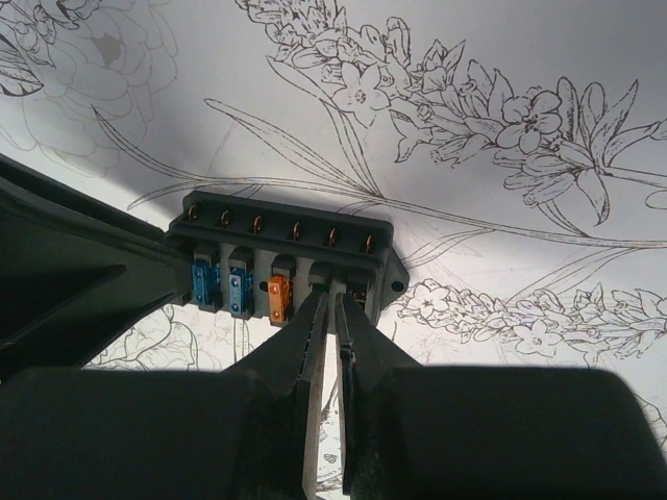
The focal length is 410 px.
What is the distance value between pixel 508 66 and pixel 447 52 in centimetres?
2.1

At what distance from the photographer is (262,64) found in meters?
0.16

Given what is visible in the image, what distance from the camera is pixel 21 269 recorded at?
0.381 feet

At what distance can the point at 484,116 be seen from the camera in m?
0.15

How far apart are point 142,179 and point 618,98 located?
19.5 centimetres

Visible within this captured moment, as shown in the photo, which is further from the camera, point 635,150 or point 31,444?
point 635,150

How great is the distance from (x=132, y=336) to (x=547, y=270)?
0.23 meters

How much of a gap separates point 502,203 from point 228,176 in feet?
0.38

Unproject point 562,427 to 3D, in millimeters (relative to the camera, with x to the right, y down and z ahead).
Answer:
(18, 14, 32)

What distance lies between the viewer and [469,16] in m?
0.14

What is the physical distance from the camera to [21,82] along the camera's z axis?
0.18m

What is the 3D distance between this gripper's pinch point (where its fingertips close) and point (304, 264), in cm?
2.1

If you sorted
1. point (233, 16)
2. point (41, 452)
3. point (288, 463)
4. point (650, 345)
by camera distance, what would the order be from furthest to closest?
point (650, 345)
point (233, 16)
point (288, 463)
point (41, 452)

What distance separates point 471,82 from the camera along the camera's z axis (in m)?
0.14

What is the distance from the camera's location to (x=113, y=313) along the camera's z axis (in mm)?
145

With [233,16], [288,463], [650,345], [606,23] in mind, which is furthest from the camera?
[650,345]

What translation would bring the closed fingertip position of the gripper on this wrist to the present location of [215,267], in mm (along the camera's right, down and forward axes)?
(-46, -12, 24)

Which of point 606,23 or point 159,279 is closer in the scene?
point 606,23

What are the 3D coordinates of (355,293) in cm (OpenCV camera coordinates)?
(0.7, 1.6, 15.9)

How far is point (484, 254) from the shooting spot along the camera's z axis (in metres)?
0.17

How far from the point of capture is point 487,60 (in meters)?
0.14

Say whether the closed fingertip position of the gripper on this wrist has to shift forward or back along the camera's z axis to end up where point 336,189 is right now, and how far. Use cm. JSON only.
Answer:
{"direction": "forward", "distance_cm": 2.3}

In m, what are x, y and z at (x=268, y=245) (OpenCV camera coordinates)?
(-0.028, -0.003, 0.166)

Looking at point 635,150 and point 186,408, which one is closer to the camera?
point 186,408

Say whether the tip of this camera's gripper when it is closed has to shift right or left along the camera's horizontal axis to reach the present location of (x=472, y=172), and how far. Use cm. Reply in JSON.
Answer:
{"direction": "right", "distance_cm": 5.8}

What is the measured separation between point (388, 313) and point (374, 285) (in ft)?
0.13

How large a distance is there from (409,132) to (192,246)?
0.327 feet
